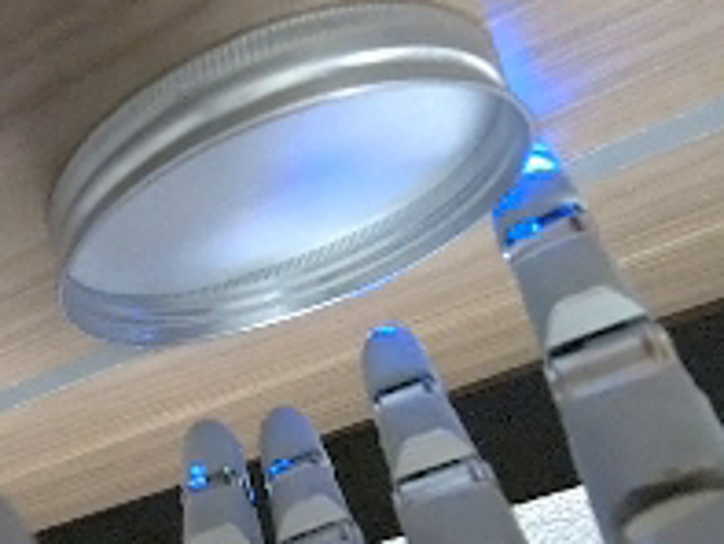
From where this photo was taken, how far away is the spot at (156, 86)? Roughly is fine. -> approx. 117 mm
Measured from the camera, is the spot at (343, 75) farther than the spot at (141, 487)? (yes/no) -> no
The spot at (23, 152) nearer to the lens than the spot at (145, 516)? (yes/no) -> yes
Of the two, the spot at (571, 5) and the spot at (119, 152), which one is farther back? -> the spot at (571, 5)
